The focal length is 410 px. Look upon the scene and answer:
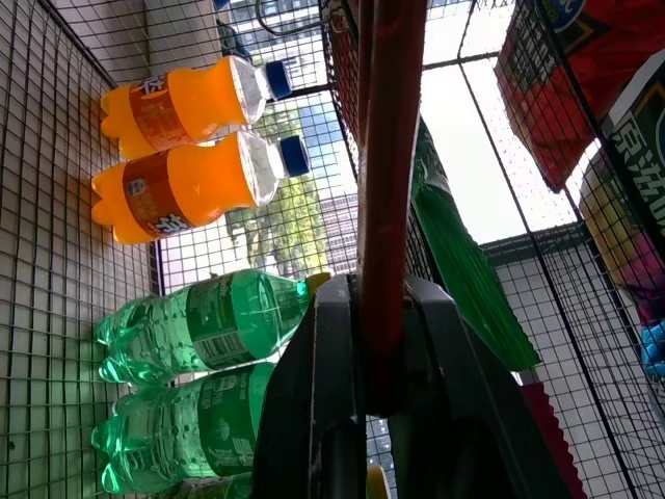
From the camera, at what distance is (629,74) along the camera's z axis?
25.2 centimetres

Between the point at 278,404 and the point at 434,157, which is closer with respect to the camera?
the point at 278,404

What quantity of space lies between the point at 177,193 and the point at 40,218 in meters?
0.082

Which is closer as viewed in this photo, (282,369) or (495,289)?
(282,369)

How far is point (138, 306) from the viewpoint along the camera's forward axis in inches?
10.65

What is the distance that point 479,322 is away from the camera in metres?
0.137

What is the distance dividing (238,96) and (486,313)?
10.39 inches

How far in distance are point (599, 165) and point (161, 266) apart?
35.5 cm

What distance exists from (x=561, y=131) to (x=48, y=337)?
362mm

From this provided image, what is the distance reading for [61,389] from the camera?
22.8 centimetres

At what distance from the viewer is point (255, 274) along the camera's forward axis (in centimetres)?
27.0

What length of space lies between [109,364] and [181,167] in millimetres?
134

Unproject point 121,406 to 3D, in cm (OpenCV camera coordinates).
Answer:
(-12.8, 9.9, 25.2)

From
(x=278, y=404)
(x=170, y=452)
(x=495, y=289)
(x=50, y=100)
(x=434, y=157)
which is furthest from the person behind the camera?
(x=50, y=100)

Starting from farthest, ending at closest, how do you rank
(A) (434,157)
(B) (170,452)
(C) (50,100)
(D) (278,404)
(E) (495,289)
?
(C) (50,100)
(B) (170,452)
(A) (434,157)
(E) (495,289)
(D) (278,404)

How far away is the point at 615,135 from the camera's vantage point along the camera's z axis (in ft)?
0.751

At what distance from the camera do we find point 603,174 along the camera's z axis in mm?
248

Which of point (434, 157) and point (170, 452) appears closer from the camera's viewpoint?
point (434, 157)

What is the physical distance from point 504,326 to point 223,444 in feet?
0.558

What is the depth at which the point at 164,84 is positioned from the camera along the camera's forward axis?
29.7 cm

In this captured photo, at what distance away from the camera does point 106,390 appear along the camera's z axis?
0.267m

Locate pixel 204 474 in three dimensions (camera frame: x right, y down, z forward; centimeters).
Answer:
(-7.2, 13.1, 23.6)

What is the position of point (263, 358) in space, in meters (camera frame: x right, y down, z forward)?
(-0.043, 0.073, 0.272)
